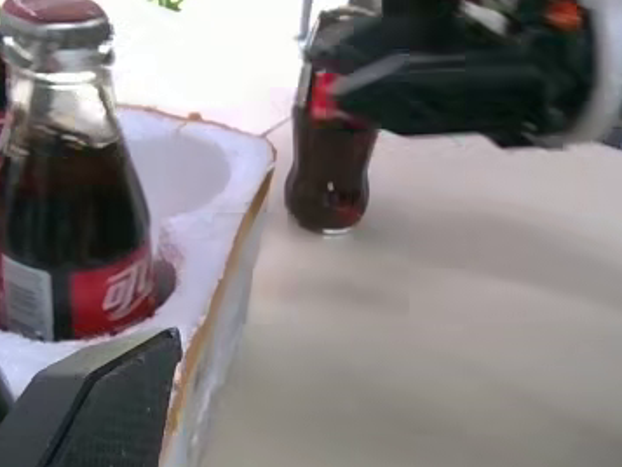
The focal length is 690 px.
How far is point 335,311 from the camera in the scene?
0.386 meters

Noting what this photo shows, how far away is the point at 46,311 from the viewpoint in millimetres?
220

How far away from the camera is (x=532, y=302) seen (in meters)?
0.413

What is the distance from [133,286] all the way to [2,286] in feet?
0.133

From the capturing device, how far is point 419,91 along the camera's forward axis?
9.75 inches

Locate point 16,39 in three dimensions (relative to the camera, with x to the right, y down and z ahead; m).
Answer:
(-0.077, -0.051, 0.191)

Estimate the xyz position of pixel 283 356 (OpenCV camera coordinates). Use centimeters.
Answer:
(-1.4, 6.3, 34.8)

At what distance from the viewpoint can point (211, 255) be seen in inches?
9.90

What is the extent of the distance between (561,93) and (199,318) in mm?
159

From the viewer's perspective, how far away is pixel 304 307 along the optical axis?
386 millimetres

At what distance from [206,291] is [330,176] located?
0.686 ft

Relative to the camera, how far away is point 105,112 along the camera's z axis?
211mm

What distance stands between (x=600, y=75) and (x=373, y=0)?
16.9cm

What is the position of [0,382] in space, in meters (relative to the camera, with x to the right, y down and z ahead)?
(-0.071, 0.034, 0.159)

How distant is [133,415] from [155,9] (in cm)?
79.0

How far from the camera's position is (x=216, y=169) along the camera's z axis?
30.5 centimetres

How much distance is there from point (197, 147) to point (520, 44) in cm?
14.4

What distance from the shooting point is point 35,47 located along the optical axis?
19.0 centimetres
